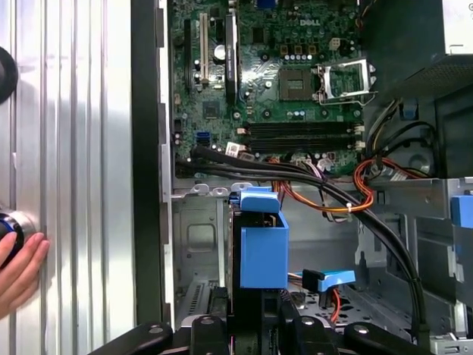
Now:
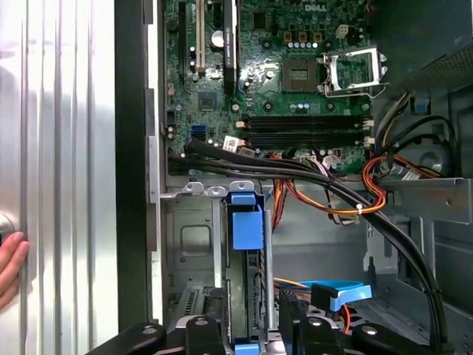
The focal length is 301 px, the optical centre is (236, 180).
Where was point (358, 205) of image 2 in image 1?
[348, 204]
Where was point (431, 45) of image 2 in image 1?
[412, 59]
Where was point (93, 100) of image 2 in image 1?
[106, 109]
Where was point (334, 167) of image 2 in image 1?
[328, 169]
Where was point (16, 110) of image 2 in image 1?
[36, 119]
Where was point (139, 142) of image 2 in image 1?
[152, 149]
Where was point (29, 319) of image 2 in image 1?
[48, 312]
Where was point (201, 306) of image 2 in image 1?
[206, 298]
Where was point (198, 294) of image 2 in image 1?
[203, 287]
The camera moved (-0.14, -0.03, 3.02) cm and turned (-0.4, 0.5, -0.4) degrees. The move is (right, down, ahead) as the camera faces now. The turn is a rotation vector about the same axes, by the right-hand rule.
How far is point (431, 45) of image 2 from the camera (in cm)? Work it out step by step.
Match in image 1: (412, 59)
Lens distortion: small
With the camera's turn undone = (412, 59) rotated by (0.4, -0.5, 0.4) degrees = (410, 58)
Shift in x = 410 - 431 = -21 px
Pixels from centre = 410 - 236 = 174 px
Depth = (focal length * move right - pixels from centre * move ahead) / shift = (301 * (-0.14) - 174 * 3.02) / (-21) = (-42.14 - 525.48) / (-21) = -567.62 / (-21) = 27.0 cm
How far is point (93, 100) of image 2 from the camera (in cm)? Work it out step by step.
Match in image 1: (106, 109)
Lens distortion: small
With the camera's turn undone = (106, 109) rotated by (0.4, -0.5, 0.4) degrees = (103, 106)
Shift in x = 103 - 93 = 10 px
Pixels from centre = 103 - 236 = -133 px
Depth = (focal length * move right - pixels from centre * move ahead) / shift = (301 * (-0.14) - (-133) * 3.02) / 10 = (-42.14 - (-401.66)) / 10 = 359.52 / 10 = 36.0 cm
